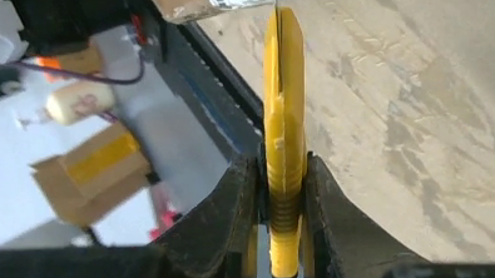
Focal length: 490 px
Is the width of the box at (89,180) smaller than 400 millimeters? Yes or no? Yes
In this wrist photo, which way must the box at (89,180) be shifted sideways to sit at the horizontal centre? Right
